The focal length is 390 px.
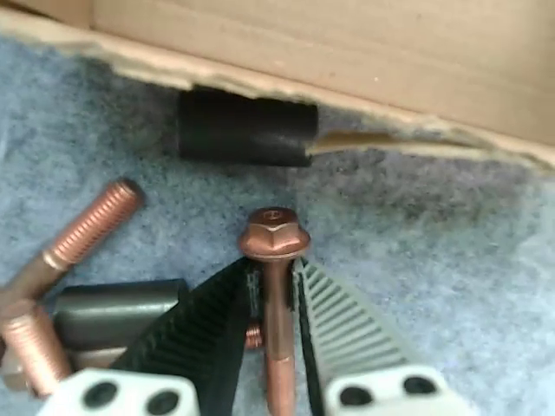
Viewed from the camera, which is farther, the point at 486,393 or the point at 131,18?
the point at 486,393

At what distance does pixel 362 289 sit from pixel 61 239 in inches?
3.75

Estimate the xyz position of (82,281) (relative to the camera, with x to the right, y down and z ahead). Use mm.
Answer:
(-61, 23, 124)

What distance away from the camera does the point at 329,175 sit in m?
0.121

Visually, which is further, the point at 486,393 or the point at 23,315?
the point at 486,393

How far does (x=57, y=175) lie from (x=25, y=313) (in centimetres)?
3.9

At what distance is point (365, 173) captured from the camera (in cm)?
12.1

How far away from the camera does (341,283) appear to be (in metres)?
0.105

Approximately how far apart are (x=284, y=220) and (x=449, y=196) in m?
0.057

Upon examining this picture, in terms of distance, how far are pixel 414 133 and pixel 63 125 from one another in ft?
0.334

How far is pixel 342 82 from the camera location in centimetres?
11.1

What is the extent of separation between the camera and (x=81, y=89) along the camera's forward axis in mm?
108

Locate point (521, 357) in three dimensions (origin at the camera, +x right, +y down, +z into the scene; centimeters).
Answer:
(9.1, 5.5, 14.5)

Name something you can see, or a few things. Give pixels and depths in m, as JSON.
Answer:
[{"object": "copper flanged bolt", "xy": [275, 237], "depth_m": 0.104}]

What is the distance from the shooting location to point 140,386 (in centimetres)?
7.2

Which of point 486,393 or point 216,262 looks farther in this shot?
point 486,393

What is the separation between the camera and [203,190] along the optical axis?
0.119 m

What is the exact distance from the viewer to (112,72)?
0.107m
